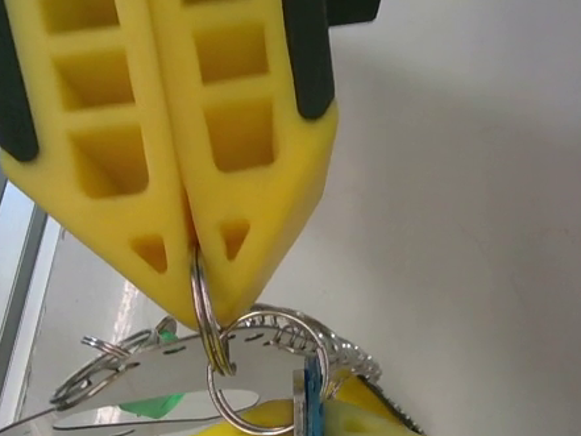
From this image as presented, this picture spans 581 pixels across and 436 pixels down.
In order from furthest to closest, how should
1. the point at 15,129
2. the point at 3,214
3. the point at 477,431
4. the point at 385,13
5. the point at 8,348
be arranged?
1. the point at 385,13
2. the point at 3,214
3. the point at 8,348
4. the point at 477,431
5. the point at 15,129

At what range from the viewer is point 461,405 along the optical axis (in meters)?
0.25

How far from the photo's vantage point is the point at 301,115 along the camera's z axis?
0.256 feet

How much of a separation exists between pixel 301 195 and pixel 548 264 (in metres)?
0.24

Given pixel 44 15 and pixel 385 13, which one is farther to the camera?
pixel 385 13

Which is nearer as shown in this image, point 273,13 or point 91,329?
point 273,13

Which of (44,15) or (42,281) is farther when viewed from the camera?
(42,281)

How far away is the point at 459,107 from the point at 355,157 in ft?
0.24

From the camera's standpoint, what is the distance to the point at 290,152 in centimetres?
7.8

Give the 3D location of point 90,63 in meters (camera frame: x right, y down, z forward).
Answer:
(-0.029, -0.022, 0.076)

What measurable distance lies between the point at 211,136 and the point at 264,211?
0.01m

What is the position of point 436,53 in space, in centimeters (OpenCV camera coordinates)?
(9.3, -10.5, 33.3)

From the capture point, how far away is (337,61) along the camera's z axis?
1.093ft

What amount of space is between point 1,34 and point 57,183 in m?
0.02

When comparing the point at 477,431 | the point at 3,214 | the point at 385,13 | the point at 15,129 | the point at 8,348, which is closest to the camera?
the point at 15,129

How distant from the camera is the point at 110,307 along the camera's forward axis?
27.1 cm

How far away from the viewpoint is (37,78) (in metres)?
0.07

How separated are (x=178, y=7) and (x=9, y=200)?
0.878ft

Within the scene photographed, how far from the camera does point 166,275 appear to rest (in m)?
0.08

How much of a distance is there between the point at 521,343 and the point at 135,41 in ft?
0.81

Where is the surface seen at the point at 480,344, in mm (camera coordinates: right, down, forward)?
(96, 64, 257)

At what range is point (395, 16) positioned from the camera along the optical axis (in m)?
0.35

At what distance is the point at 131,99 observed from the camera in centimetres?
8.3
